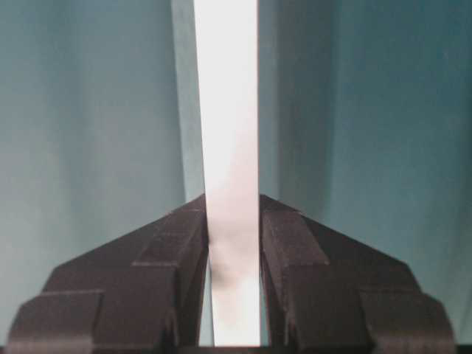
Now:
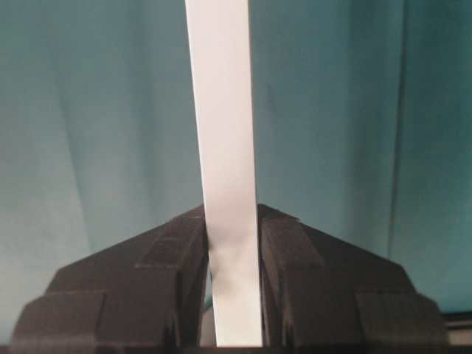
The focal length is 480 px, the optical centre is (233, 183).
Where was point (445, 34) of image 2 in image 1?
out of view
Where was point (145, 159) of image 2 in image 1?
[70, 201]
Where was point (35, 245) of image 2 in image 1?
out of view
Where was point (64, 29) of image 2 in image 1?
out of view
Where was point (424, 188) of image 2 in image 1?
out of view
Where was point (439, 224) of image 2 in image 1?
out of view
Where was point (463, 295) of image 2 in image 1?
out of view
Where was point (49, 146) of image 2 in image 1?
out of view
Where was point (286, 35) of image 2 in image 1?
out of view
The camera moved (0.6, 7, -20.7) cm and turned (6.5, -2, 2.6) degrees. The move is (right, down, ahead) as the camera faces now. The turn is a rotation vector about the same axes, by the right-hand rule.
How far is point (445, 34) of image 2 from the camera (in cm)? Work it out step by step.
Same point in image 1: out of view, so can't triangulate
Depth by eye ≈ 43.1 cm
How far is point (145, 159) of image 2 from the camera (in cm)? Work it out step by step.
Same point in image 1: (70, 201)
Lens distortion: small
With the camera's turn undone = (70, 201) rotated by (-6.5, 2, -2.6) degrees = (89, 263)
Parallax in y = 263 - 159 = 104 px
Pixels from centre = 263 - 183 = 80 px
Depth = (focal length · move down - pixels from centre · move ahead) / parallax = (480 · 7 - 80 · (-20.7)) / 104 = (3360 - (-1656)) / 104 = 5016 / 104 = 48.2 cm
